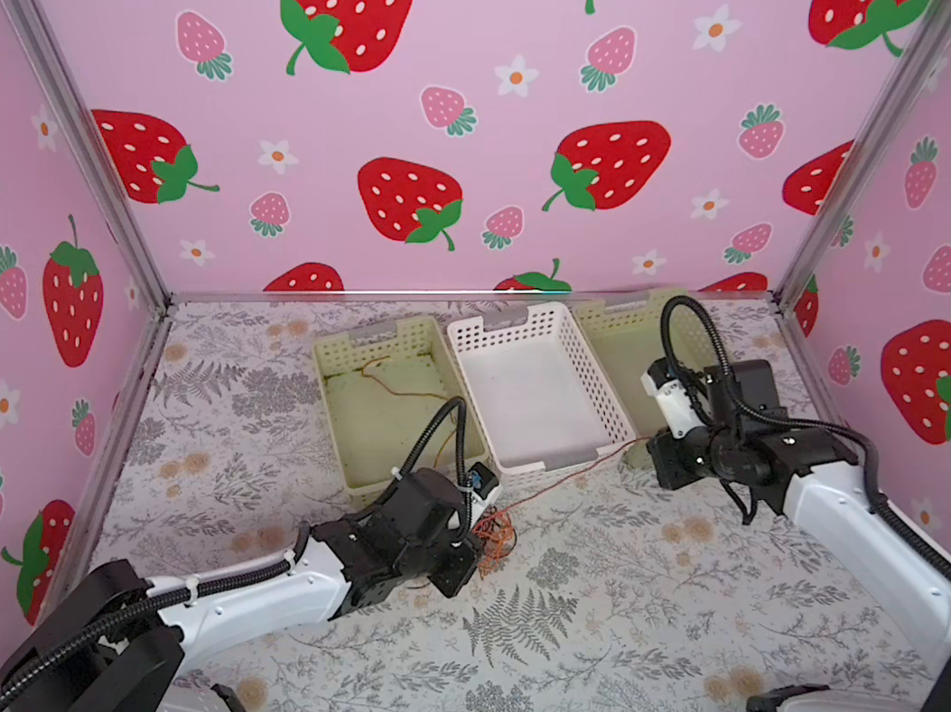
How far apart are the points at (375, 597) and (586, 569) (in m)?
0.382
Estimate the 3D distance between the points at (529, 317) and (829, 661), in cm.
63.3
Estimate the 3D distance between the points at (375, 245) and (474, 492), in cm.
58.1
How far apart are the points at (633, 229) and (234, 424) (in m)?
0.761
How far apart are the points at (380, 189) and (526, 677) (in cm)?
76.8
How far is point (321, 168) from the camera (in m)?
1.071
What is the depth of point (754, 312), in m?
1.223
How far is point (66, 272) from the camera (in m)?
0.981
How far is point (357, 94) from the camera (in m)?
0.966
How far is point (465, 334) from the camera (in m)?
1.103
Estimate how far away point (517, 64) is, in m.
0.942
